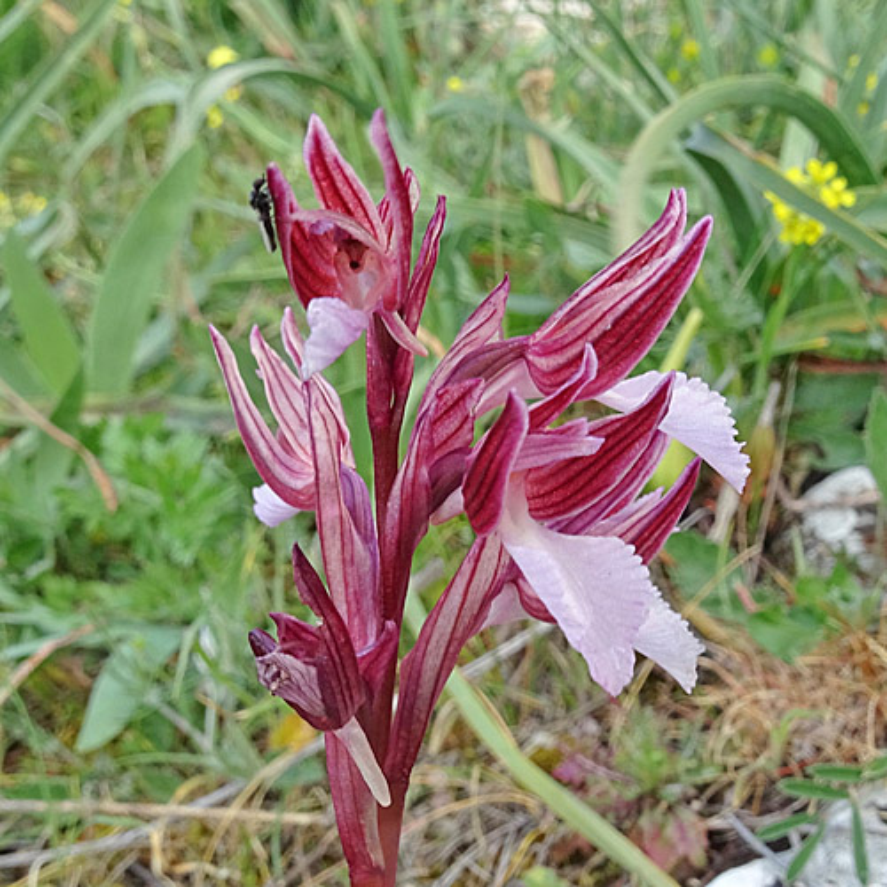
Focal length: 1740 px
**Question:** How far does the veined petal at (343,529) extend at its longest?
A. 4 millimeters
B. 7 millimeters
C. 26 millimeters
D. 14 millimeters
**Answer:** C.

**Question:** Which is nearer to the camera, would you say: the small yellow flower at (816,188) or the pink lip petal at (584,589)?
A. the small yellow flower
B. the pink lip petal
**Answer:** B.

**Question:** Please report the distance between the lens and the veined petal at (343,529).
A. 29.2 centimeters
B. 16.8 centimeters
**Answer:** B.

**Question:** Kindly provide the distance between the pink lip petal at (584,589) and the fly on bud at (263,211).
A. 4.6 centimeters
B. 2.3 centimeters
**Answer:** A.

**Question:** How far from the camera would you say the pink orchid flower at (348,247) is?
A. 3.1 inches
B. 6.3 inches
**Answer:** B.

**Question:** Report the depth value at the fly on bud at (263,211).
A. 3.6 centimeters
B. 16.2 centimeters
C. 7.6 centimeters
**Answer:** B.

